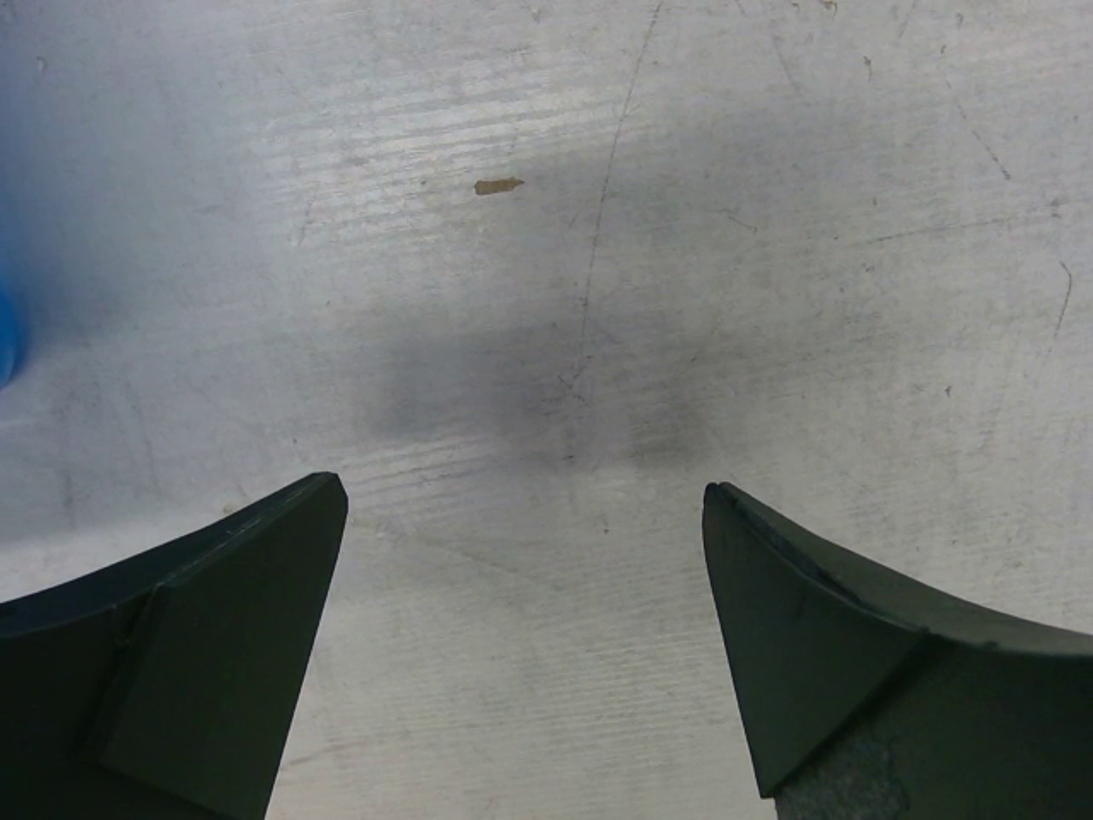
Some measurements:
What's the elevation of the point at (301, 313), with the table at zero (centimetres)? 0.0 centimetres.
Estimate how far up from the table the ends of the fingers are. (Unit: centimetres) 4.7 centimetres.
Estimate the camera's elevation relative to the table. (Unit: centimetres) 18.3 centimetres.
